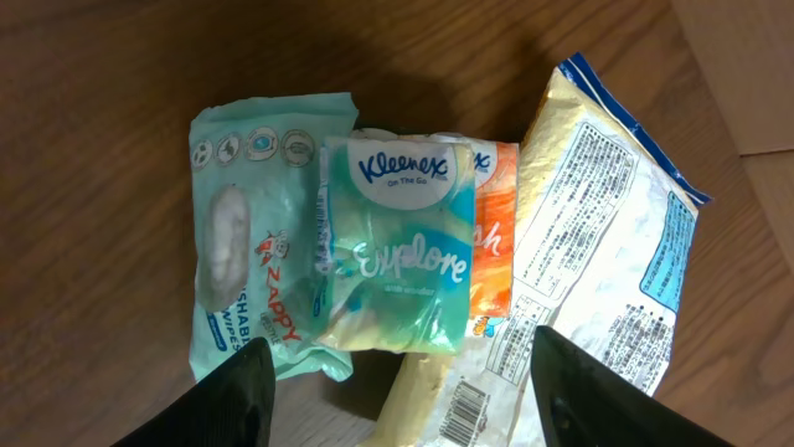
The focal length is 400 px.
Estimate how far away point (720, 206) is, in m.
0.290
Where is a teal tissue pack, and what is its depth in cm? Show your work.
Pixel: (397, 253)
Endpoints: (390, 350), (398, 140)
Size in the image = √((398 − 390)² + (350 − 140)²) = 210 px
Real size ≈ 7.1 cm
Distance = focal length × real size ÷ size in the image = 400 × 7.1 ÷ 210 = 13.5 cm
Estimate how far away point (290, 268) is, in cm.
15.7
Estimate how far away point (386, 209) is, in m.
0.136
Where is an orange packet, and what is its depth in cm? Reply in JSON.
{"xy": [495, 236], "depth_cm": 16.4}
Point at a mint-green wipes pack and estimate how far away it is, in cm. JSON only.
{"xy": [242, 266], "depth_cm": 15.5}
